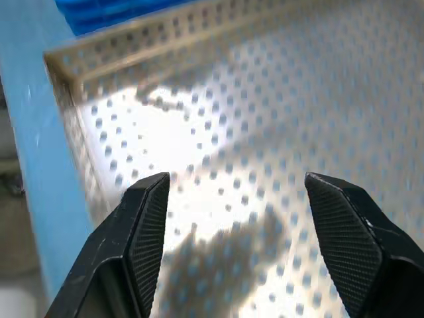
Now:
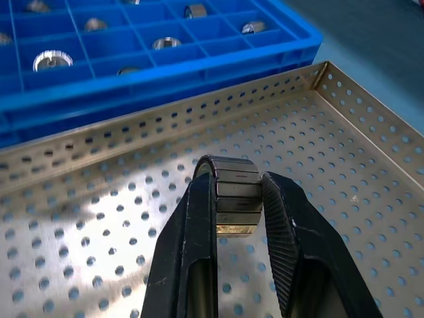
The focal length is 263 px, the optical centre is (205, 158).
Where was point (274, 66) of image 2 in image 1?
out of view
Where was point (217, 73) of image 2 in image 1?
out of view
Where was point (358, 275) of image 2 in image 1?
on the gripper
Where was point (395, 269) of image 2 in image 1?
out of view
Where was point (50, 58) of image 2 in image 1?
out of view
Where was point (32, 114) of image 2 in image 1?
out of view
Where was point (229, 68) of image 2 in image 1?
out of view
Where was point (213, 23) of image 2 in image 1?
out of view
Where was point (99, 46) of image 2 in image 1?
out of view
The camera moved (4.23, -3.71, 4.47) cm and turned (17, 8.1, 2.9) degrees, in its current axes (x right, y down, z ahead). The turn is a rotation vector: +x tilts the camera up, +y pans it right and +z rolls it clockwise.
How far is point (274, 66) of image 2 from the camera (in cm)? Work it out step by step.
Same point in image 1: out of view, so can't triangulate
Estimated depth: about 27.4 cm
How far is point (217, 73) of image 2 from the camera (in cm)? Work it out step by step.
Same point in image 1: out of view, so can't triangulate
Estimated depth: about 24.7 cm
